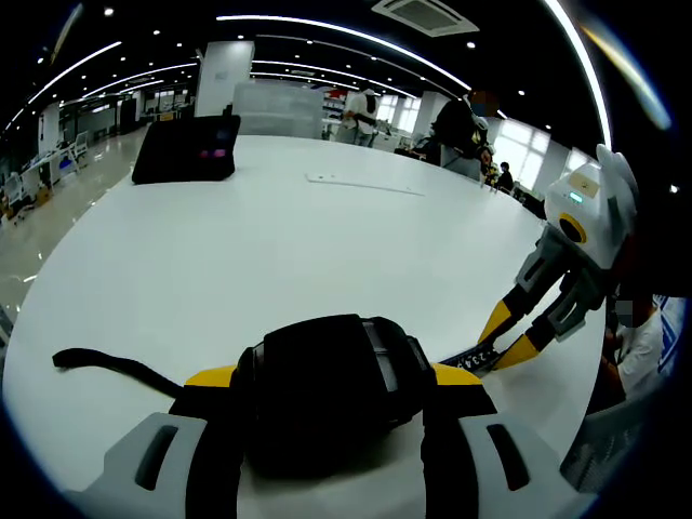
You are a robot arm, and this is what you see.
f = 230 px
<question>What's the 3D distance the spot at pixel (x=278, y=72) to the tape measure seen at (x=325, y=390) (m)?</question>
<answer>7.492 metres</answer>
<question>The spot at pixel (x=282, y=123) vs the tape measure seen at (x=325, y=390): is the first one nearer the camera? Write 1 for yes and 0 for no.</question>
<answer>0</answer>
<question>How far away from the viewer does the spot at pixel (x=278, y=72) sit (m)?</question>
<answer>Estimated at 4.735 metres.</answer>
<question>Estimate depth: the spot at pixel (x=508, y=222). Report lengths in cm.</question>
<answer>Roughly 65.7 centimetres from the viewpoint.</answer>
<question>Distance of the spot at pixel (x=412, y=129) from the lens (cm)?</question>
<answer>Somewhere near 557.5 centimetres.</answer>
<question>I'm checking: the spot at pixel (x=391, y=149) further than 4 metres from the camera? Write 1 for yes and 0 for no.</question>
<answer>0</answer>
